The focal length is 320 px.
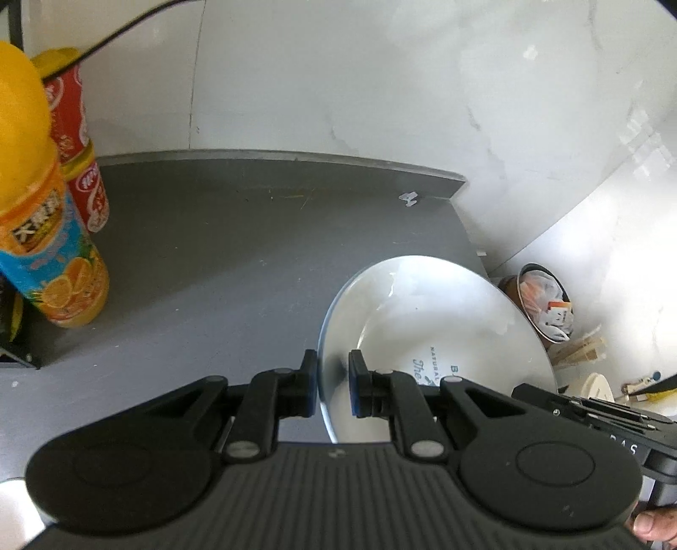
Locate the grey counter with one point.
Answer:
[237,254]

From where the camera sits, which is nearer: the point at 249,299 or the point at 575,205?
the point at 249,299

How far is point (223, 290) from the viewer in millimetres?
295

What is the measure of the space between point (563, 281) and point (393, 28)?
883 millimetres

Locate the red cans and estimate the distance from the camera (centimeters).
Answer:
(84, 169), 20.1 centimeters

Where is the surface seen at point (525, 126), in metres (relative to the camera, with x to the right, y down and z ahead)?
(0.298, -0.242, 0.385)

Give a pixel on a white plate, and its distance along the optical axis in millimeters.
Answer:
[444, 322], 198 millimeters

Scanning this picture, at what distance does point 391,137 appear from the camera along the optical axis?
1.209 ft

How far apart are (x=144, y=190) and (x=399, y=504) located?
0.374 metres

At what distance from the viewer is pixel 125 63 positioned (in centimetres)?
17.9

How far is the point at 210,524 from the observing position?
36 mm

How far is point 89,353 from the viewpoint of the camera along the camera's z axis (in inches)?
8.48

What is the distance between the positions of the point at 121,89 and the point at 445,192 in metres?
0.477

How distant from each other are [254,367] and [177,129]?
25.3 cm

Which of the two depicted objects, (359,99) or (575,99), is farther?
(575,99)

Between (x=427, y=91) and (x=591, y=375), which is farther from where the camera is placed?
(x=591, y=375)

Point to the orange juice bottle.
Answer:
(46, 236)

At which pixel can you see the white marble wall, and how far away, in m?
(381, 85), 0.291 m

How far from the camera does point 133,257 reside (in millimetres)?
272

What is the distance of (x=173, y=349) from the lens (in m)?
0.251

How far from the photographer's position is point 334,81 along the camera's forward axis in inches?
10.83

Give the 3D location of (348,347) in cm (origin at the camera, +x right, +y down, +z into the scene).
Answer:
(0.7, 3.5, 16.2)
